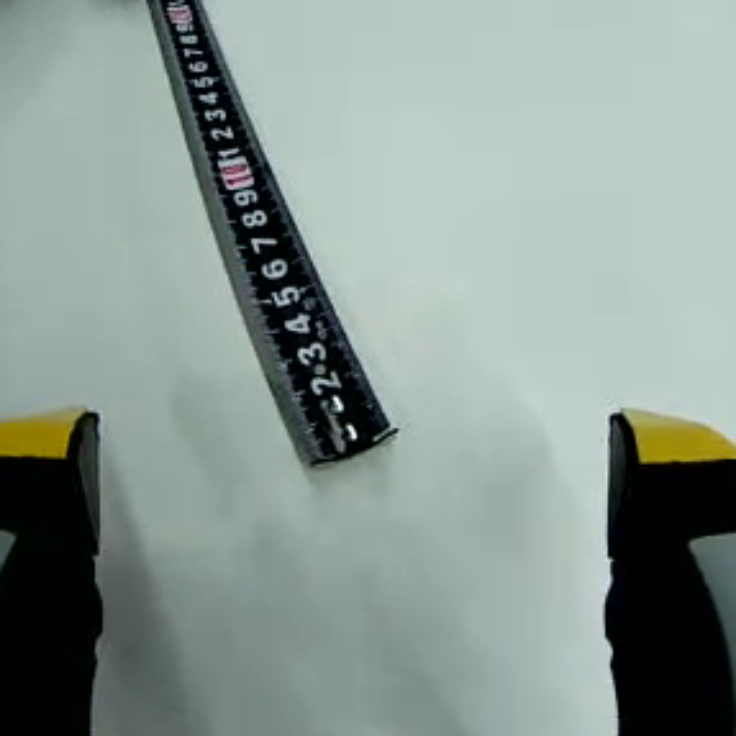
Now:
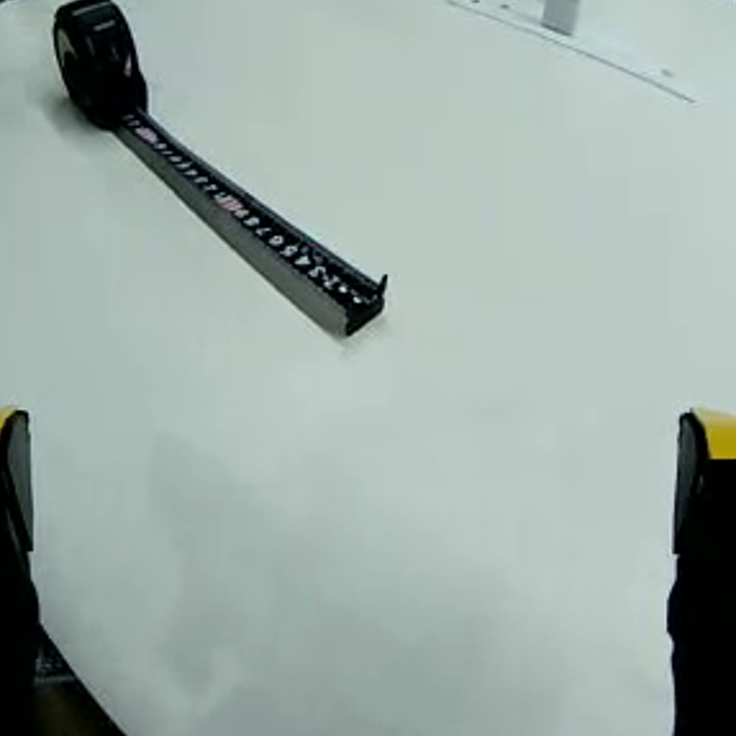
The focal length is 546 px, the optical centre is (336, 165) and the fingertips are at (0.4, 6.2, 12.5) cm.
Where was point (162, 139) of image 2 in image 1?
[195, 21]
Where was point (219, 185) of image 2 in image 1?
[222, 97]
